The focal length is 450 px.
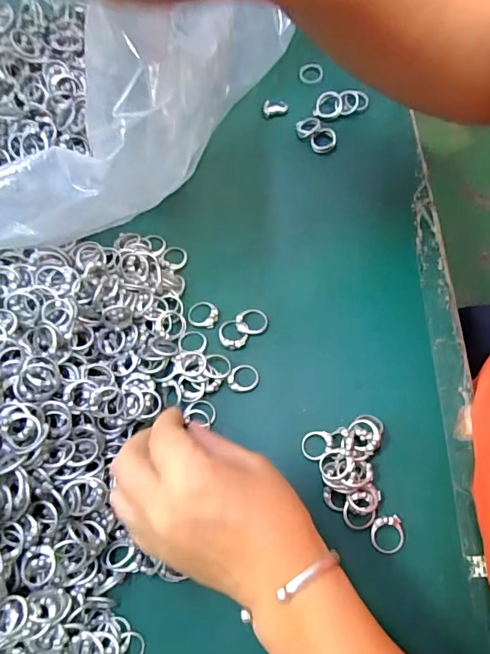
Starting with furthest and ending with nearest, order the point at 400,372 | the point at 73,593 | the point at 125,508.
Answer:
the point at 400,372
the point at 73,593
the point at 125,508

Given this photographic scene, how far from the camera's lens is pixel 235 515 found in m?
0.198

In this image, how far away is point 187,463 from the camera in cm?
21.0

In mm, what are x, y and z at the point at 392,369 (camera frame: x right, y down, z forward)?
(109, 35, 311)

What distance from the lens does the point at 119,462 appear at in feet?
0.767

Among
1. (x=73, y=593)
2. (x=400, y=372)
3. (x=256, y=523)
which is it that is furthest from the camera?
(x=400, y=372)

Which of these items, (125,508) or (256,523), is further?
(125,508)

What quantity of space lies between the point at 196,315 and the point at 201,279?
3.1 centimetres

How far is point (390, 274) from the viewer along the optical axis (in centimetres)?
34.5

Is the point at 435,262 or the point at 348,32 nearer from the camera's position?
the point at 348,32

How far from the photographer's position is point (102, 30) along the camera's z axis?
0.805ft

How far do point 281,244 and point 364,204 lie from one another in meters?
0.076

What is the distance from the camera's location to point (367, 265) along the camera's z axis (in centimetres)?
35.3

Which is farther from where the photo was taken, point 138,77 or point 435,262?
point 435,262

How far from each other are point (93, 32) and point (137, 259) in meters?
0.140

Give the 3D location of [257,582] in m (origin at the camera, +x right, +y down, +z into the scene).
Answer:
(0.007, 0.122, 0.192)

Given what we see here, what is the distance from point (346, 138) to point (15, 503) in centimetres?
36.6

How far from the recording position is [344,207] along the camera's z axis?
381 millimetres

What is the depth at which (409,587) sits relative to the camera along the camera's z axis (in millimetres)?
247

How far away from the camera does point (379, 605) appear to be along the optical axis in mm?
243

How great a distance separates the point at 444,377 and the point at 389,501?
3.83 inches

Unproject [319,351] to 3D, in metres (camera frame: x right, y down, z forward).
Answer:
(0.058, 0.023, 0.327)

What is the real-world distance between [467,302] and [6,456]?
115.8cm
